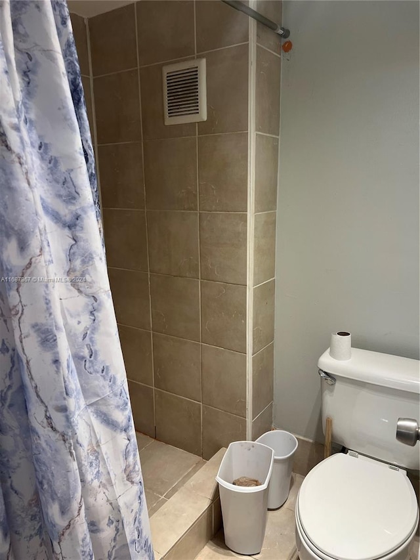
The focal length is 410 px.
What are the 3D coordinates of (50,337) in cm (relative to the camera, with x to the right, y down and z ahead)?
(-27, 10, 69)

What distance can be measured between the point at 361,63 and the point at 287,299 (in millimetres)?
926

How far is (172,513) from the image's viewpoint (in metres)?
1.52

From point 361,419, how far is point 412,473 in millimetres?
321

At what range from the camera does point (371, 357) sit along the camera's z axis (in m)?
1.53

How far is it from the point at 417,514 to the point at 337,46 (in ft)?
5.12

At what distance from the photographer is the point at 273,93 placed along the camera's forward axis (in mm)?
1569

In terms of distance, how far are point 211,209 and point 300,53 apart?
67 centimetres

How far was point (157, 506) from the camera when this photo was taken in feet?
5.44

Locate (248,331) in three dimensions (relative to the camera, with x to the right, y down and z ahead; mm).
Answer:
(154, 208, 1646)

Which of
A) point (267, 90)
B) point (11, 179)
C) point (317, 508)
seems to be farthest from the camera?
point (267, 90)

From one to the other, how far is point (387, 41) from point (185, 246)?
1.03m

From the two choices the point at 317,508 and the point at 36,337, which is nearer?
the point at 36,337

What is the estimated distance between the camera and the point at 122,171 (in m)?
1.85

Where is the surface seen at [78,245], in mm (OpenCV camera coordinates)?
(-236, -62, 734)

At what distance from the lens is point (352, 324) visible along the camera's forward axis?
1629 mm

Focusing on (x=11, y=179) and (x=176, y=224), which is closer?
(x=11, y=179)

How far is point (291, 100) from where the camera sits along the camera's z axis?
62.6 inches

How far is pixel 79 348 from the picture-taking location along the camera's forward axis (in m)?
0.76

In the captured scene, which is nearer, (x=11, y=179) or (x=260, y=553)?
(x=11, y=179)

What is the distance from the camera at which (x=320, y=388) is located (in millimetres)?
1728

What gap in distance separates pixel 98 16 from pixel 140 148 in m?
0.60

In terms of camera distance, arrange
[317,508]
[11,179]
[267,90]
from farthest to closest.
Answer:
[267,90]
[317,508]
[11,179]
